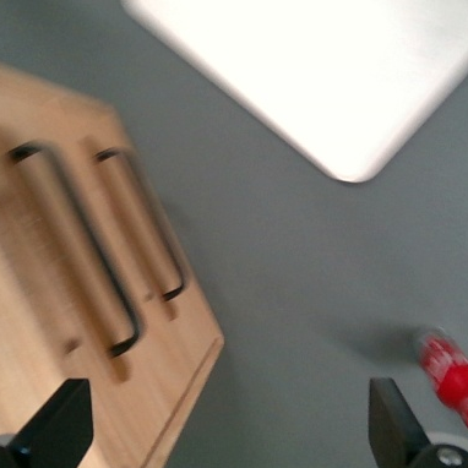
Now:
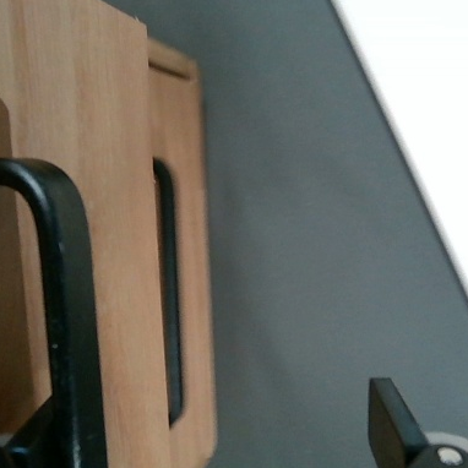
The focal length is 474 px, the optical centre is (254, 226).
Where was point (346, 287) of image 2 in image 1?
[257, 195]
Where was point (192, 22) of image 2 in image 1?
[101, 79]
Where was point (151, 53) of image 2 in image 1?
[89, 99]
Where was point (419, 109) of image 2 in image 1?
[253, 77]
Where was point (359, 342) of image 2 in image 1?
[279, 225]
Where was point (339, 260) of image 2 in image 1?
[247, 181]
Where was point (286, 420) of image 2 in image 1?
[258, 297]
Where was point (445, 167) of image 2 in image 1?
[280, 102]
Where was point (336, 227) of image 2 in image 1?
[236, 163]
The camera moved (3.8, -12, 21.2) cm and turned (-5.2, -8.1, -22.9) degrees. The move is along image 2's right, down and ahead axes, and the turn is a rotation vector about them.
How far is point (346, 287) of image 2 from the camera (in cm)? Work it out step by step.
Same point in image 1: (257, 195)
Lens distortion: small
Without the rotation = (257, 195) rotated by (5.2, 8.1, 22.9) degrees = (344, 169)
Parallax in y = 169 - 287 = -118 px
Pixels from centre = 169 - 226 = -57 px
Depth = (focal length * move down - pixels from centre * move ahead) / parallax = (474 * (-12) - (-57) * 21.2) / (-118) = (-5688 - (-1208.4)) / (-118) = -4479.6 / (-118) = 38.0 cm
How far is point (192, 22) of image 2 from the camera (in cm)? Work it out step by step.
Same point in image 1: (101, 79)
Lens distortion: small
Without the rotation = (101, 79) rotated by (5.2, 8.1, 22.9) degrees = (244, 0)
Parallax in x = 244 - 192 = 52 px
Pixels from centre = 244 - 254 = -10 px
Depth = (focal length * move right - pixels from centre * move ahead) / parallax = (474 * 3.8 - (-10) * 21.2) / 52 = (1801.2 - (-212)) / 52 = 2013.2 / 52 = 38.7 cm
